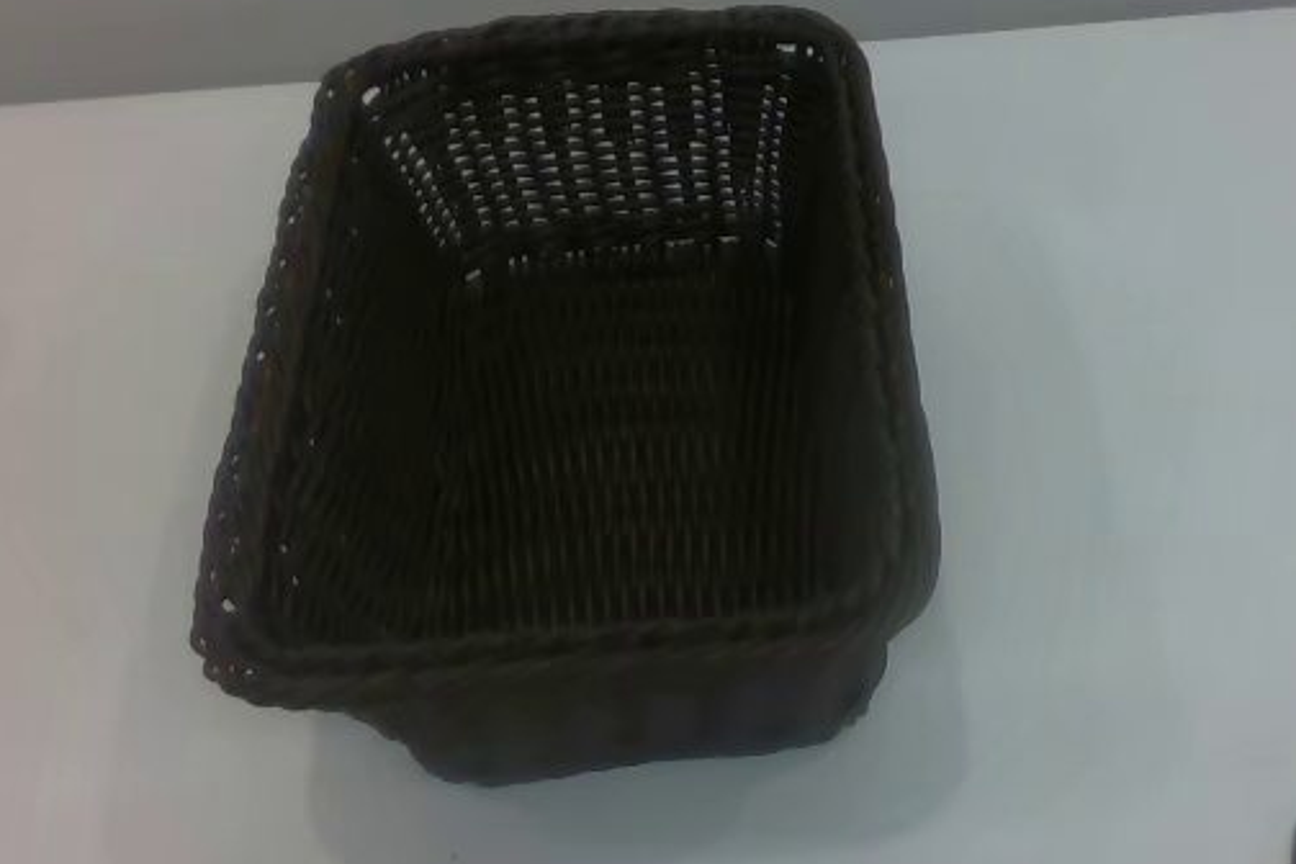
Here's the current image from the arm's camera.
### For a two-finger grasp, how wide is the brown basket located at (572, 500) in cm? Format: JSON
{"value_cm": 19.9}

